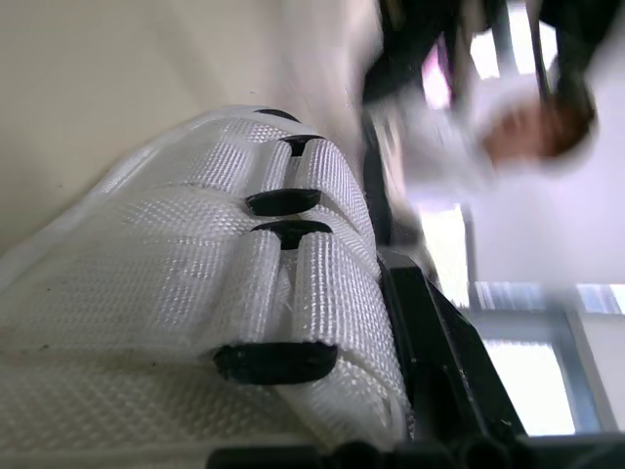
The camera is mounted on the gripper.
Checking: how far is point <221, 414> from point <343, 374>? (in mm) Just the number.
21
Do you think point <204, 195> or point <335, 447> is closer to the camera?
point <335, 447>
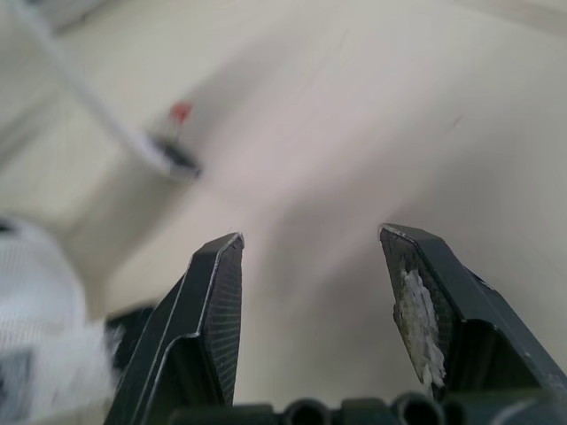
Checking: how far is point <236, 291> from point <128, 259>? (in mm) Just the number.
97
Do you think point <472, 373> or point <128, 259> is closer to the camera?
point <472, 373>
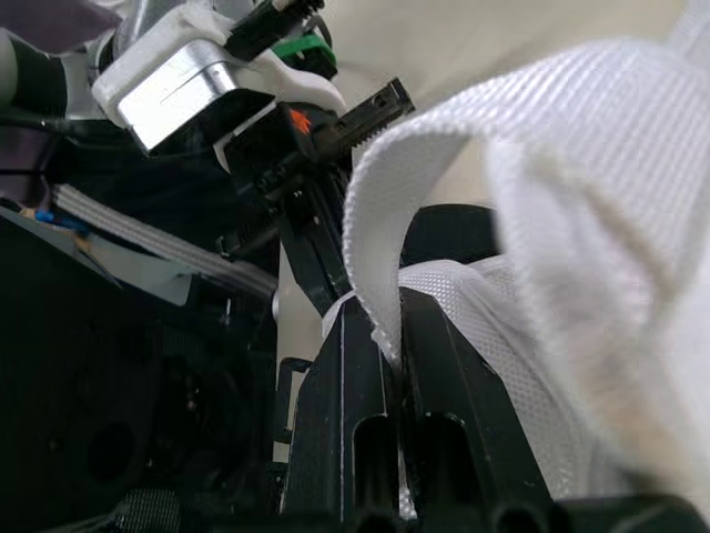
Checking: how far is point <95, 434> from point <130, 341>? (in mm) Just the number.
58
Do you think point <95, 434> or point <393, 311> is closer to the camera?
point <393, 311>
